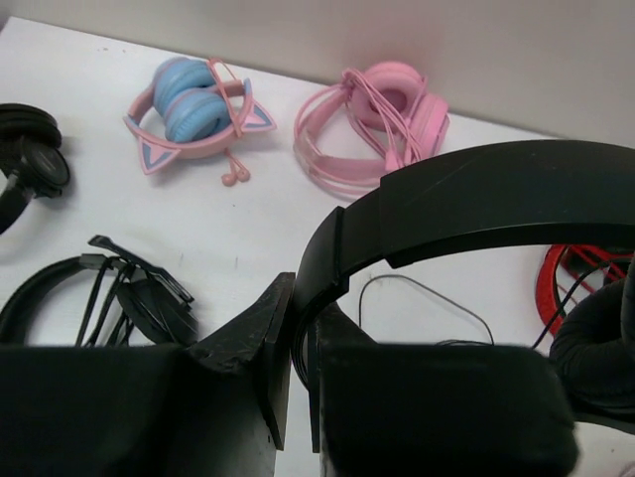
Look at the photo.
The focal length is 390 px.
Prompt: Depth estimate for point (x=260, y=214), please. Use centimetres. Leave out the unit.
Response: 50.6

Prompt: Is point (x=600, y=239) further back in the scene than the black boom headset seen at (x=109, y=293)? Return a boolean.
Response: false

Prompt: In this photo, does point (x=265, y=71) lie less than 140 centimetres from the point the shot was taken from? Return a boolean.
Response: true

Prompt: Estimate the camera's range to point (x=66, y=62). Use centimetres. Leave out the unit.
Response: 53.4

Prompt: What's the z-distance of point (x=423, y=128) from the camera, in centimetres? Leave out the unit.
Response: 50.1

